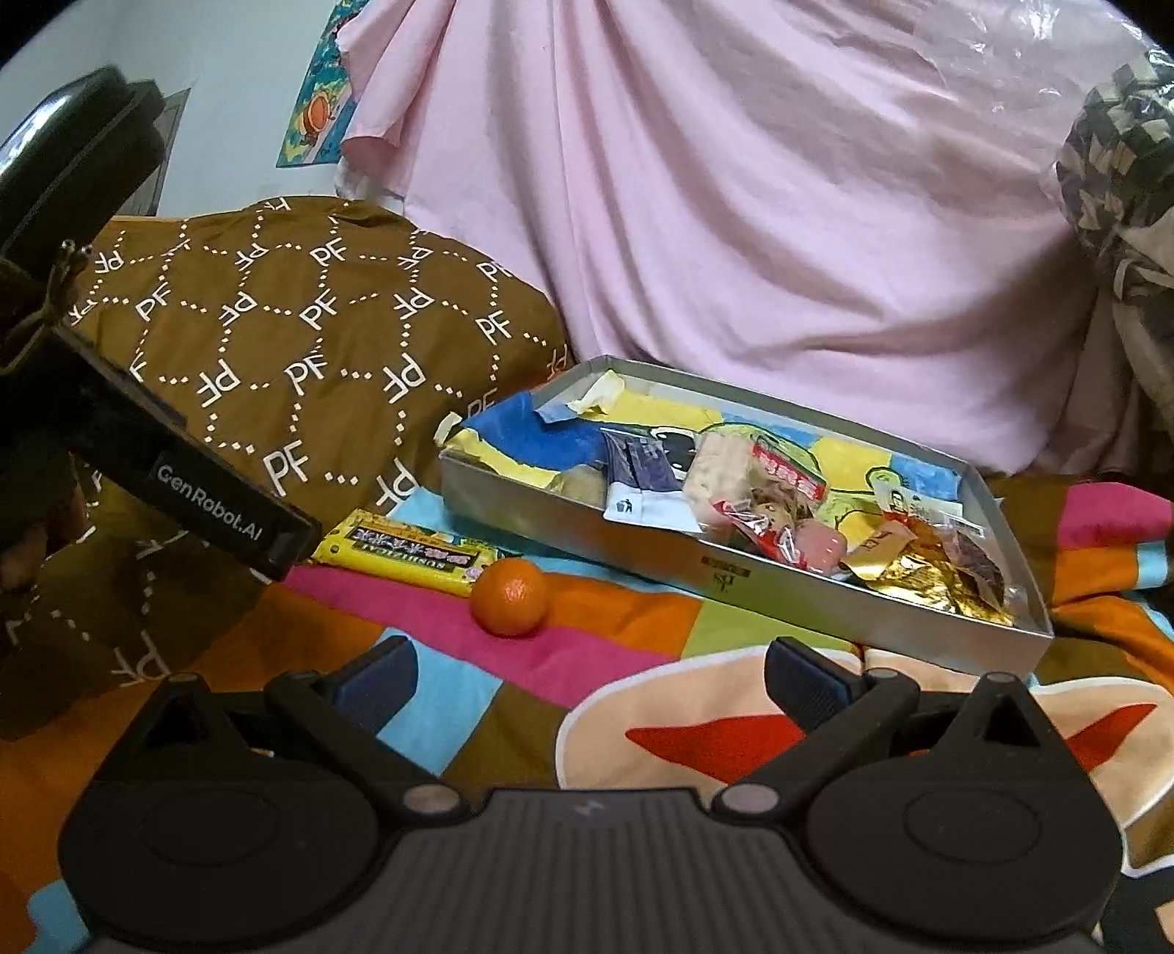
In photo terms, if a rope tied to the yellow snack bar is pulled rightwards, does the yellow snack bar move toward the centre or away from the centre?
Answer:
toward the centre
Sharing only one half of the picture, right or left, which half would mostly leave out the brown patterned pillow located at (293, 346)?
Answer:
right
